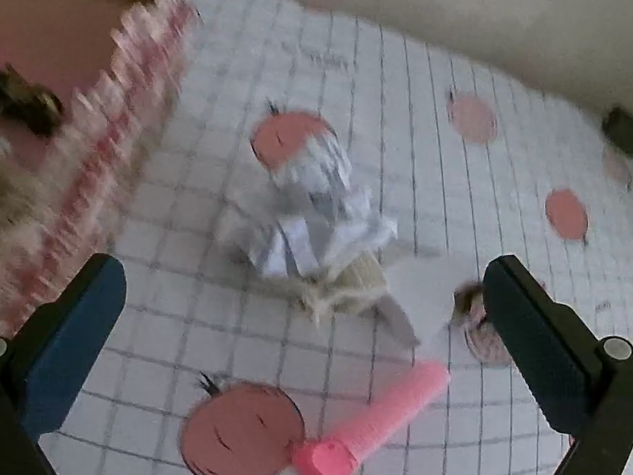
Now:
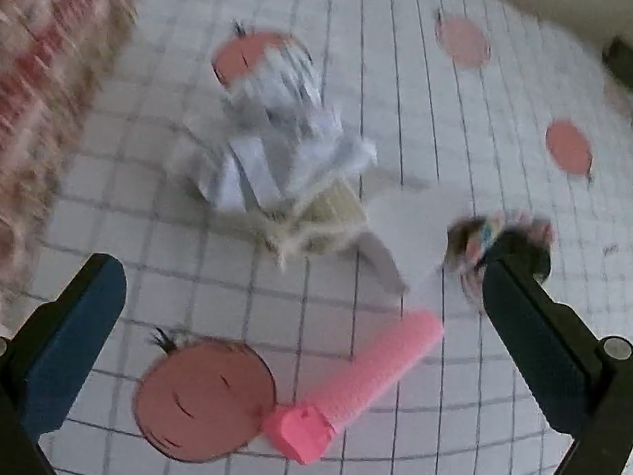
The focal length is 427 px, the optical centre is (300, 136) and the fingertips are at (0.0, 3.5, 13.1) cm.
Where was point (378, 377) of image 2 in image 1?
[392, 417]
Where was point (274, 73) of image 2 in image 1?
[314, 161]
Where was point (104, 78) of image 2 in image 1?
[153, 150]
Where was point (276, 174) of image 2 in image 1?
[315, 248]
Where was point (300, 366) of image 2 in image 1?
[325, 407]
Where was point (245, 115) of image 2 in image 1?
[290, 198]
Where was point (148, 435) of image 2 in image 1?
[190, 465]
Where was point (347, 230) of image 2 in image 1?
[369, 293]
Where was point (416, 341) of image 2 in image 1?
[425, 387]
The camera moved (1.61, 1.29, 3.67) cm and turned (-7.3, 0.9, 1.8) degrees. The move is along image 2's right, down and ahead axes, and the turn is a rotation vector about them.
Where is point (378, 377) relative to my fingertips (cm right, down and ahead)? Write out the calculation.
Match in image 1: (392, 417)
Lens distortion: too large to triangulate
Depth by eye: about 18.6 cm
Right of the camera: about 3.9 cm
Down from the camera: about 12.0 cm
Offset = (right, down, depth) - fingertips = (3.9, 12.0, 18.6) - (0.0, 3.5, 13.1) = (3.9, 8.5, 5.5) cm
Would closing now pinch that exact spot? no
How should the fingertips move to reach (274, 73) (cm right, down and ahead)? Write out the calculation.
Match in image 1: (314, 161)
Lens distortion: small
Without the rotation = (314, 161) rotated by (7.3, -0.9, -1.8) degrees = (307, 106)
Disparity in x = 307 - 274 = 33 px
Pixels from centre = 307 - 300 = 7 px
Depth = (focal length * move right - pixels from centre * move ahead) / disparity = (427 * 1.61 - 7 * 3.67) / 33 = (687.47 - 25.69) / 33 = 661.78 / 33 = 20.1 cm
Right of the camera = (x - centre x) * depth / focal length = (274 - 300) * 20.1 / 427 = -1.2 cm
Down from the camera = (y - centre y) * depth / focal length = (73 - 136) * 20.1 / 427 = -3.0 cm
Offset = (right, down, depth) - fingertips = (-1.2, -3.0, 20.1) - (0.0, 3.5, 13.1) = (-1.2, -6.5, 7.0) cm
Would closing now pinch that exact spot? no
